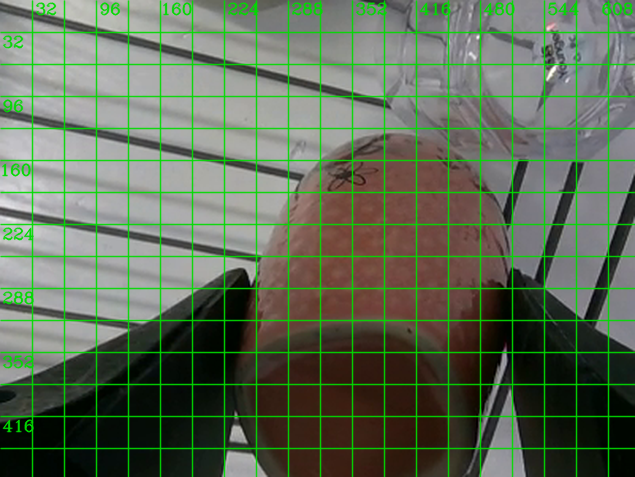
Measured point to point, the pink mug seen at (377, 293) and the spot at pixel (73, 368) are 51 mm apart.
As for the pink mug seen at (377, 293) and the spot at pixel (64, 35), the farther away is the spot at pixel (64, 35).
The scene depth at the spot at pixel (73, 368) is 95 mm.
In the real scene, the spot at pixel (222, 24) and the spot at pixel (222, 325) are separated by 122 mm, point to point.
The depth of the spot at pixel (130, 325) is 242 mm.
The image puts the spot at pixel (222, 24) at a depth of 212 mm.
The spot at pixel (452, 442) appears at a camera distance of 116 mm.
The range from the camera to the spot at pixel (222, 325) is 130 mm.
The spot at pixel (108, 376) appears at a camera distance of 89 mm.
